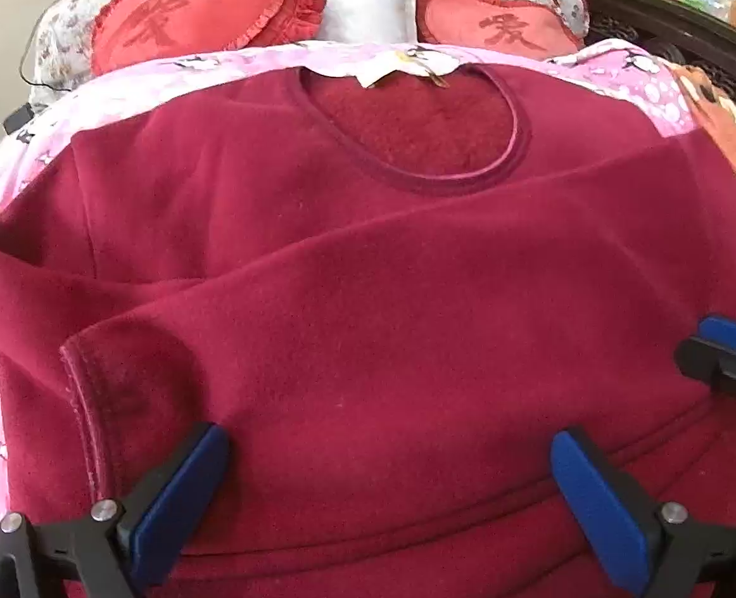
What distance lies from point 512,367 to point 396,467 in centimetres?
4.7

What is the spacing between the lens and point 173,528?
2.76 inches

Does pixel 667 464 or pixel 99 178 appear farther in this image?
pixel 99 178

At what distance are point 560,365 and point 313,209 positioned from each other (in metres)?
0.100

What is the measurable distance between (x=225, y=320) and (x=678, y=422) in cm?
16.1

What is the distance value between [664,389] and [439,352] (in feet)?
0.294

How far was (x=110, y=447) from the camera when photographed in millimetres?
89

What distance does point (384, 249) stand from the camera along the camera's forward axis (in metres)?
0.129

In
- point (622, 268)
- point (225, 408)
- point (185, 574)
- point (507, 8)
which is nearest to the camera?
point (185, 574)

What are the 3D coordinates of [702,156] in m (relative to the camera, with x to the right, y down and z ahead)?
(0.197, -0.089, 0.155)

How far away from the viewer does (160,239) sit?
4.96 inches

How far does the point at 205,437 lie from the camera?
0.093 meters

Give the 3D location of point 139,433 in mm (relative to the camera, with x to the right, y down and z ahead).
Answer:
(-69, 39, 96)

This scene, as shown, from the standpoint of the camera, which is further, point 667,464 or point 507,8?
point 507,8

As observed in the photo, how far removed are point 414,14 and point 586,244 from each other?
0.700 metres

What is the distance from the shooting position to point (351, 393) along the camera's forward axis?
0.109m

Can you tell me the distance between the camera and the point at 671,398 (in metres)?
0.107

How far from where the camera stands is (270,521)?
9.0cm

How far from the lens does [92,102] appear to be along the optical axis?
180 mm

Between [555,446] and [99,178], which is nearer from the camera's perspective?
[555,446]

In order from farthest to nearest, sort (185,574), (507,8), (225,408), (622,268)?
1. (507,8)
2. (622,268)
3. (225,408)
4. (185,574)

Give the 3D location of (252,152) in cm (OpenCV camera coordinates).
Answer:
(-4.6, -5.7, 14.0)

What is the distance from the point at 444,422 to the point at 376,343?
1.20 inches
